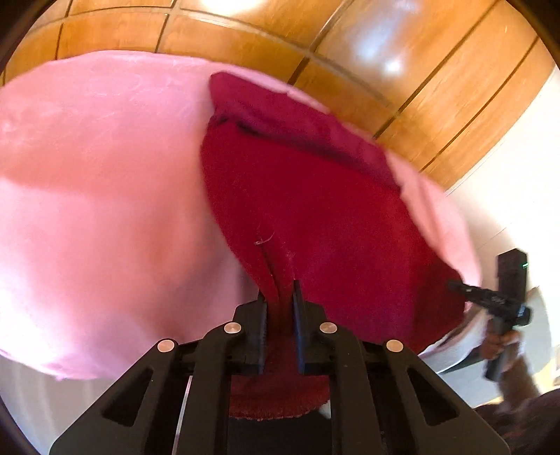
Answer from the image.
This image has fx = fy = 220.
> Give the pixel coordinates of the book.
No book visible.
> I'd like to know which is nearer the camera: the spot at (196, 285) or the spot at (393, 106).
spot at (196, 285)
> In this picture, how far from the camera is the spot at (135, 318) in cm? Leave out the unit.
11.6
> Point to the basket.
No basket visible.
